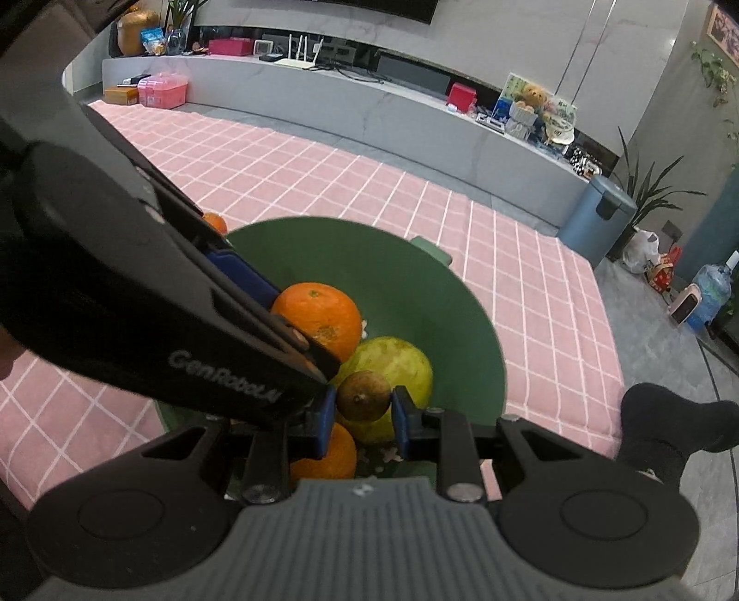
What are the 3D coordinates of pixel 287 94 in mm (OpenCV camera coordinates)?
(-397, -1125, 1504)

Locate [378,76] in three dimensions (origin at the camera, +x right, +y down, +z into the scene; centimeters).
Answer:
(7.6, -126.4, 154.6)

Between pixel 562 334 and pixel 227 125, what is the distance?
60.8 centimetres

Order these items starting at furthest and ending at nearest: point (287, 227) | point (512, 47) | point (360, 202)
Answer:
point (512, 47) > point (360, 202) > point (287, 227)

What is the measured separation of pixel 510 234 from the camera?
0.465m

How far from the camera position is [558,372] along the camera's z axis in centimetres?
30.6

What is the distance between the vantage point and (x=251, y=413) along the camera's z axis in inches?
3.21

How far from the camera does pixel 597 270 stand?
1.403 m

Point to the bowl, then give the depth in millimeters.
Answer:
(416, 287), 246 millimeters

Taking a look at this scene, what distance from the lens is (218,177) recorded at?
0.392 m

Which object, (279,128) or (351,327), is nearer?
(351,327)

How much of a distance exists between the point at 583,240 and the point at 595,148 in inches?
27.01

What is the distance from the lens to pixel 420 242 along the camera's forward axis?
24.3 centimetres

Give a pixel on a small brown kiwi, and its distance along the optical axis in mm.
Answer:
(364,396), 143 mm

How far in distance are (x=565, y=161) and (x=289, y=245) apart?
1.740 meters

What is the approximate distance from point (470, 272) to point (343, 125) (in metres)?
1.503

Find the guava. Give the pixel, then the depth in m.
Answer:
(397, 365), 0.192 m

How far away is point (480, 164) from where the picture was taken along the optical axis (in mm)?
1489

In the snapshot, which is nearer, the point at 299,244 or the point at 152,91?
the point at 299,244

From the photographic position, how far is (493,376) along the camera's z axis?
18.7 cm
